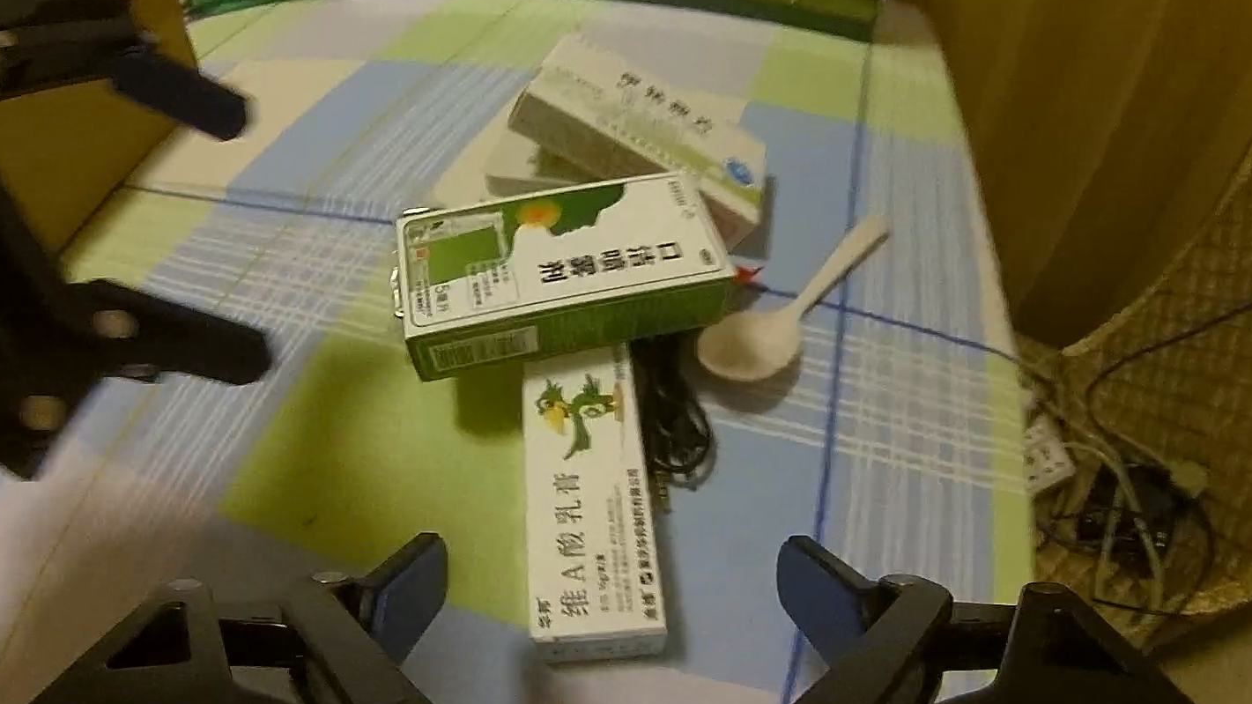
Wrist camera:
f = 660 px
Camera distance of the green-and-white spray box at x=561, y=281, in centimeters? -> The green-and-white spray box at x=561, y=281 sits about 22.2 cm away.
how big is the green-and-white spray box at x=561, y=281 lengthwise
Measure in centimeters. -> Looks like 11.8 cm.
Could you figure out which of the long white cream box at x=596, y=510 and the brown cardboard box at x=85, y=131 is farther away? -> the brown cardboard box
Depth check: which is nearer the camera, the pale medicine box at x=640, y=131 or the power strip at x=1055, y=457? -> That would be the pale medicine box.
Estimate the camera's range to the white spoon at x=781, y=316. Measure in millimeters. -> Roughly 285 mm from the viewpoint.
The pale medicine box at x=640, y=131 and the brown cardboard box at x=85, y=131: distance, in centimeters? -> roughly 38.3 cm
